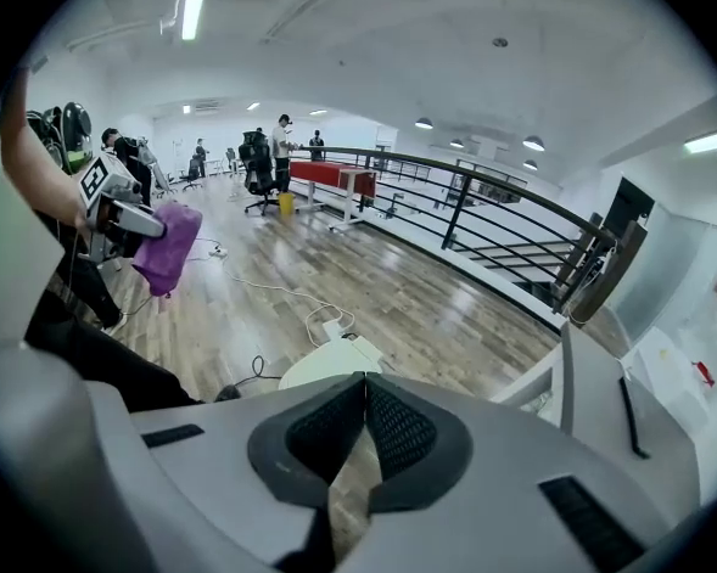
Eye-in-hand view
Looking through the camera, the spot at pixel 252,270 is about 1479 mm away.
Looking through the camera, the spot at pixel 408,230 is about 2393 mm away.
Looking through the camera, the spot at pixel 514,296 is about 1517 mm away.
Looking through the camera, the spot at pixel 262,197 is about 2907 mm away.
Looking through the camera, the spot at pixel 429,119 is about 3600 mm away.
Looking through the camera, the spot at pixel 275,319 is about 1120 mm away.
